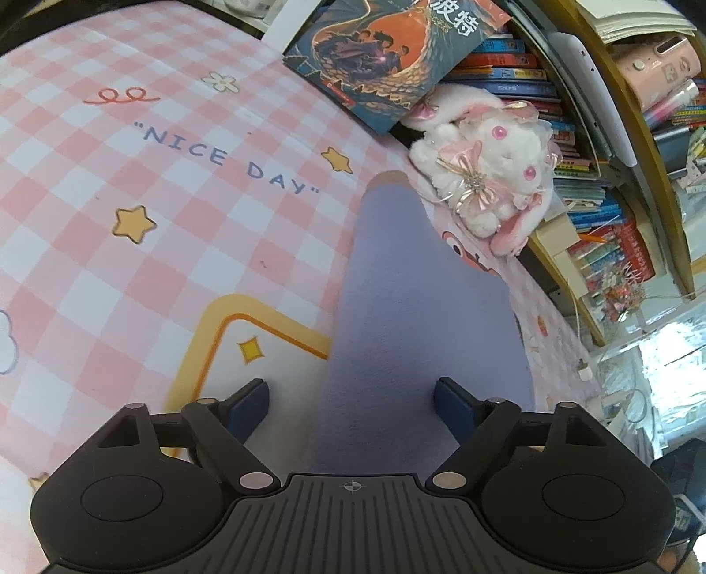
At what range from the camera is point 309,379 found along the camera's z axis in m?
0.177

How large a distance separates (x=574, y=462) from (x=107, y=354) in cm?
17.0

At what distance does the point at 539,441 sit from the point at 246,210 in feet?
0.650

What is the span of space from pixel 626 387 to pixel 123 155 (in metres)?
1.351

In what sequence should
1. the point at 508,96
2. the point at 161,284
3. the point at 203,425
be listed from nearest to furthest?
the point at 203,425, the point at 161,284, the point at 508,96

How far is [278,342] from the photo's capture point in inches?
6.87

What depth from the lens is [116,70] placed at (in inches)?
6.46

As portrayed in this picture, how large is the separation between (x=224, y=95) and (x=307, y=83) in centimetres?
13.6

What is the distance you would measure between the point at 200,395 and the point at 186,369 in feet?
0.046

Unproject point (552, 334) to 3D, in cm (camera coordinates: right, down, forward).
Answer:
(33.3, 5.1, 48.3)

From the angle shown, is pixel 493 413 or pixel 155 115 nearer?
pixel 493 413

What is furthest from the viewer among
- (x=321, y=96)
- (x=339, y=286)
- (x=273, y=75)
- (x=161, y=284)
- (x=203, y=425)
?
(x=321, y=96)

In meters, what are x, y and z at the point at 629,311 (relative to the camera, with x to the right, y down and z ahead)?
(0.648, 0.015, 0.575)

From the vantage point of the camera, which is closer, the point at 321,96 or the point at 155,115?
the point at 155,115

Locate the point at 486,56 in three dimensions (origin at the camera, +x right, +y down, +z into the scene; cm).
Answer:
(19.0, -35.6, 34.5)

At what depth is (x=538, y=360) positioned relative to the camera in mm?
399

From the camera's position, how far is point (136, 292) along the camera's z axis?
0.440 ft

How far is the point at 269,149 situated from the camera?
236 millimetres

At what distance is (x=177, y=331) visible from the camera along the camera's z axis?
141 mm

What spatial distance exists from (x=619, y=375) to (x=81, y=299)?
4.091ft

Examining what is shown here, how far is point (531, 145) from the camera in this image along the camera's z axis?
0.311 meters

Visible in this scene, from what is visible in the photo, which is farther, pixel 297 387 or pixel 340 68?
pixel 340 68

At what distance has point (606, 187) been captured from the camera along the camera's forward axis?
475mm
